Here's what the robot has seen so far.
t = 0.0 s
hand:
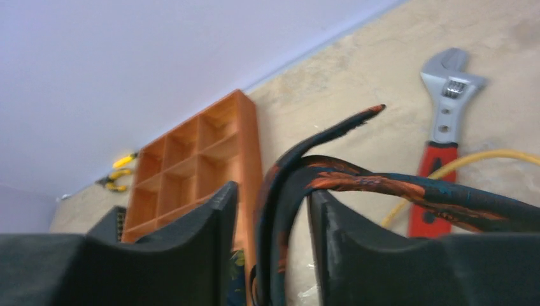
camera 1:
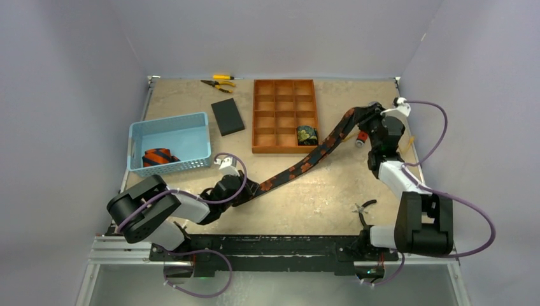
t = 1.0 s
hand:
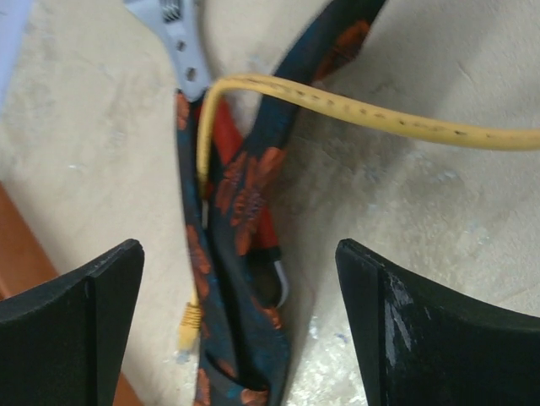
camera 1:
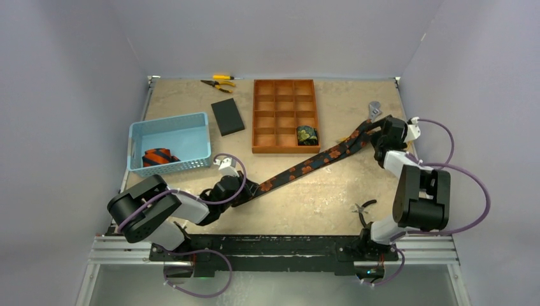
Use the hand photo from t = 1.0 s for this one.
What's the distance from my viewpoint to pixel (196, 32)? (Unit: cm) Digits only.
22.7
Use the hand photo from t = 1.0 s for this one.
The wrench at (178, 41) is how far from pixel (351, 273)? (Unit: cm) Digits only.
18.4
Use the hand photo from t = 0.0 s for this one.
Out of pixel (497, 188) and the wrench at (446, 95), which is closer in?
pixel (497, 188)
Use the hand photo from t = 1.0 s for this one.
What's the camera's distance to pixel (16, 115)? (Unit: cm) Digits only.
35.7
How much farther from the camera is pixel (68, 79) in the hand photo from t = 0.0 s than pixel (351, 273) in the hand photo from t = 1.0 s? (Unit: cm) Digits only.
37.0
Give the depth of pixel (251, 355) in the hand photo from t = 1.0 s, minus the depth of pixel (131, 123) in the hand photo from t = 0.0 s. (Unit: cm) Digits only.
-39.1
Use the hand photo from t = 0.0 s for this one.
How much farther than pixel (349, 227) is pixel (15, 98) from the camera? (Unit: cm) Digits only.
44.7
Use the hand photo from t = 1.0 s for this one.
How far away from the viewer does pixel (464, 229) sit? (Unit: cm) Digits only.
17.0
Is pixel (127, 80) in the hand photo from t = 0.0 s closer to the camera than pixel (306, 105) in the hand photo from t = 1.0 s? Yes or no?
no
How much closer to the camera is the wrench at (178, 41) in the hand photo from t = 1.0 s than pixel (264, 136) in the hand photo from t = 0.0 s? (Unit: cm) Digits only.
21.1
